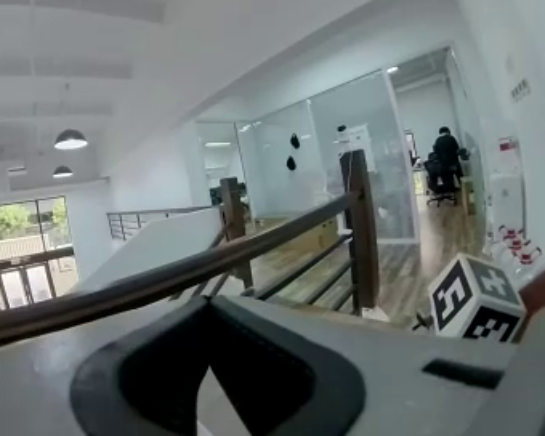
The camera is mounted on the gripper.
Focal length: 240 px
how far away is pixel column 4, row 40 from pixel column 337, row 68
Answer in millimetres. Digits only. 4879
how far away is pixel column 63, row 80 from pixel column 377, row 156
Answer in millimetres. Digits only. 5590
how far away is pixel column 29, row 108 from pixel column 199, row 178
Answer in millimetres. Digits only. 4138
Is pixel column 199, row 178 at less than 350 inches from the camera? Yes
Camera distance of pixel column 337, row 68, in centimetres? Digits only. 301.8
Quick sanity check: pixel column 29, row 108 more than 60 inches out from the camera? Yes
